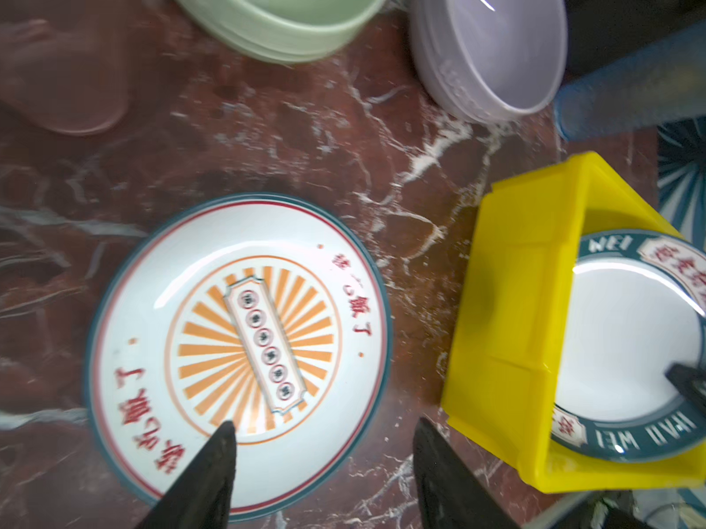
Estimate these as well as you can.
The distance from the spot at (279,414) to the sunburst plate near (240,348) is 2.2 inches.
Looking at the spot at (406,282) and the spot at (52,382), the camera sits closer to the spot at (52,382).
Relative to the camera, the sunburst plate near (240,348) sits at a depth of 7.9 inches.
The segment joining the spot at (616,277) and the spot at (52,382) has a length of 17.4 inches.
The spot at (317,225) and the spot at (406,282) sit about 4.4 inches from each other.
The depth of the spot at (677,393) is 12.1 inches.
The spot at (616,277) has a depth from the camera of 11.8 inches.
